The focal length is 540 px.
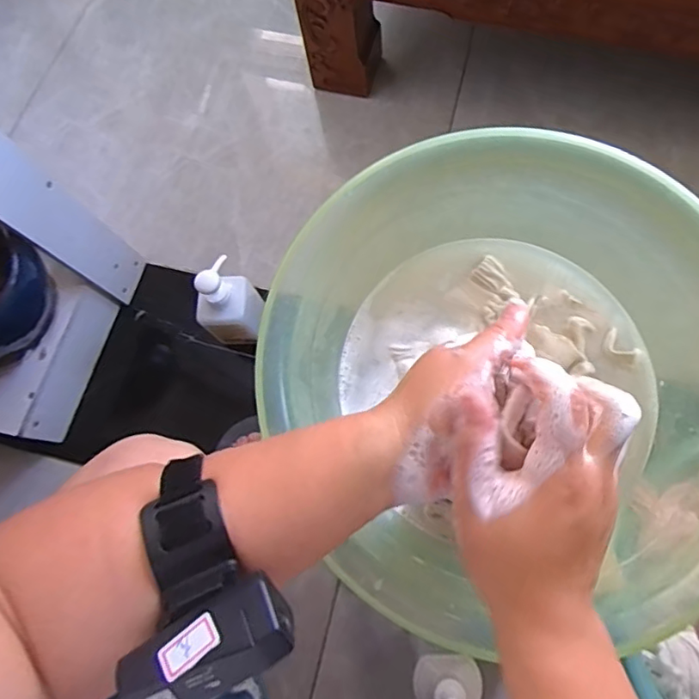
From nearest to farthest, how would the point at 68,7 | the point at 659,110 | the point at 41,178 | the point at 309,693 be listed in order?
the point at 41,178, the point at 309,693, the point at 659,110, the point at 68,7

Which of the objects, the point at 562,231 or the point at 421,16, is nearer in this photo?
the point at 562,231

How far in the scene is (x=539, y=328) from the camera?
0.50 m

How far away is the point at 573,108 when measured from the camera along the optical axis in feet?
3.18

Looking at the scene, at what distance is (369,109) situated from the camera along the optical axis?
94.0 centimetres

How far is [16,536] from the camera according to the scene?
0.28 meters

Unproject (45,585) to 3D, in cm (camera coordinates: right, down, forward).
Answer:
(-13.0, 9.9, 26.2)

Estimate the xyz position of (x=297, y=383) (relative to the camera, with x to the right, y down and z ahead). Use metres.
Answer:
(-0.038, 0.023, 0.415)

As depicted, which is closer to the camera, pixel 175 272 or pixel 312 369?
pixel 312 369

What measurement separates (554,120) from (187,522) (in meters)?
0.94

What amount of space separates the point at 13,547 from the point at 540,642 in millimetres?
243

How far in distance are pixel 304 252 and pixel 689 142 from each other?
2.767 ft

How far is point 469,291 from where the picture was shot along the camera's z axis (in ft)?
1.74

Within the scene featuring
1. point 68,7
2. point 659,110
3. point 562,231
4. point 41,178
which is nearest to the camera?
point 562,231

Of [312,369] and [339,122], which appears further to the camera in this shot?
[339,122]

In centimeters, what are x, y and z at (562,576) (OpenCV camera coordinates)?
(10.1, 10.4, 26.5)

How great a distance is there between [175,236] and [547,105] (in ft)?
2.38

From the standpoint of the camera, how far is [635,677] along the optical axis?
59.5 centimetres

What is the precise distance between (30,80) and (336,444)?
108.8 centimetres

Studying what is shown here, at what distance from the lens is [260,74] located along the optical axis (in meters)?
1.00

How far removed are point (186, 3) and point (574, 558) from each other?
3.900 ft

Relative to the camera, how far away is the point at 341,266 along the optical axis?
1.474 feet

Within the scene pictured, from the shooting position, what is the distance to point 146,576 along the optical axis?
276 millimetres
